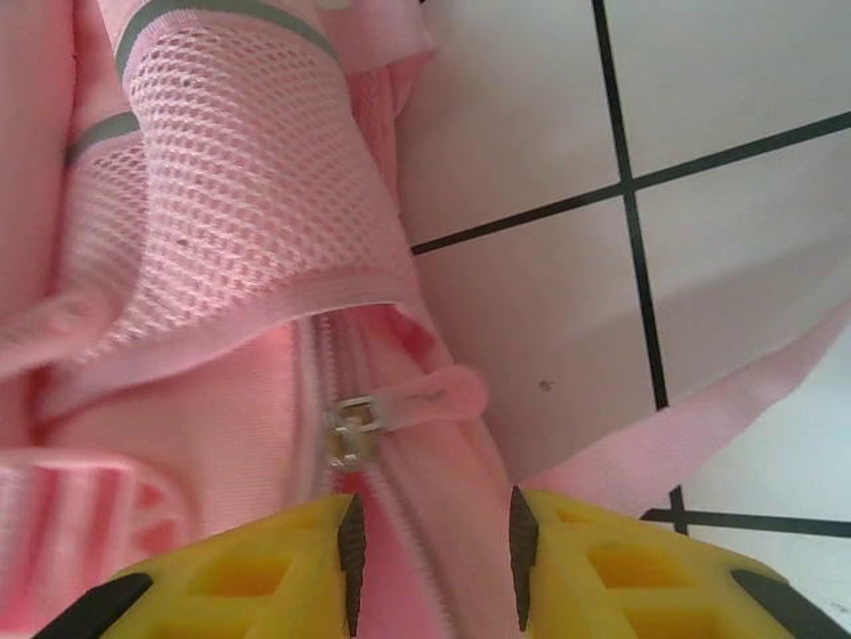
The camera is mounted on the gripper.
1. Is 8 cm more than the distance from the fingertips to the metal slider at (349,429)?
Yes.
